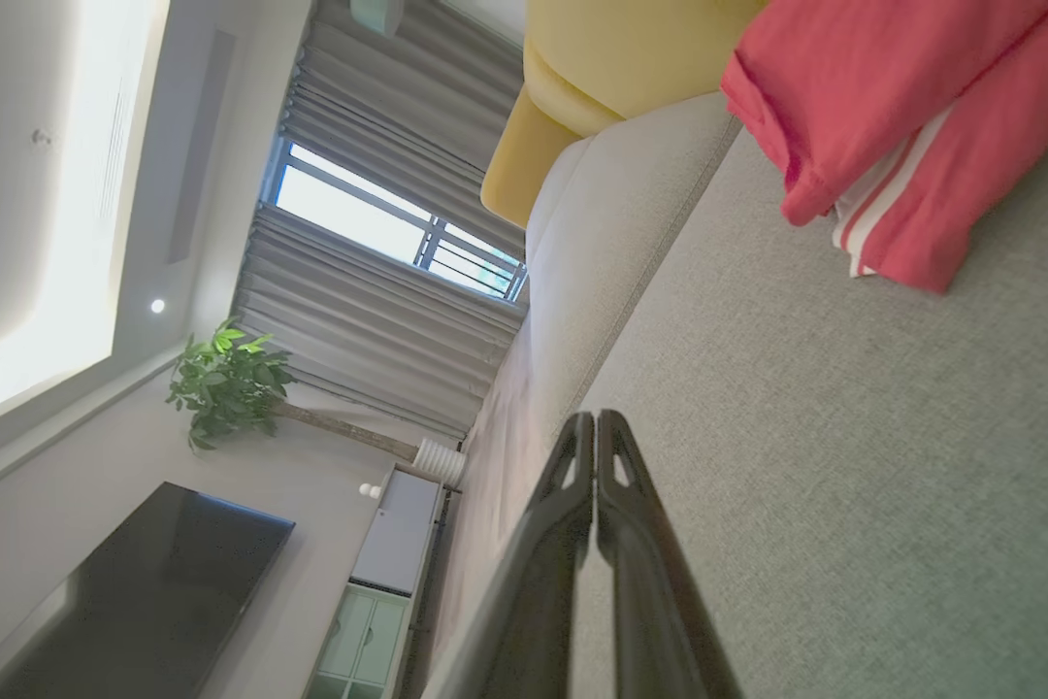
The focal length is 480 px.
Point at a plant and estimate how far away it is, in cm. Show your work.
Location: (225, 382)
Edges: (205, 450), (248, 336)
Span in pixels = √((248 − 205)² + (450 − 336)²) = 122 px
True span ≈ 77.1 cm
Distance = focal length × true span ÷ span in pixels = 480 × 77.1 ÷ 122 = 303.3 cm
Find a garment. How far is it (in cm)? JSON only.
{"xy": [900, 108], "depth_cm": 15.6}
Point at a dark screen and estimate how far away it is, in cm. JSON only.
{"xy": [134, 593], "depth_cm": 200.1}
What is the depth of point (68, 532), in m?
2.141
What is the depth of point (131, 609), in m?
1.949
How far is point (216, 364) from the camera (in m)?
2.933
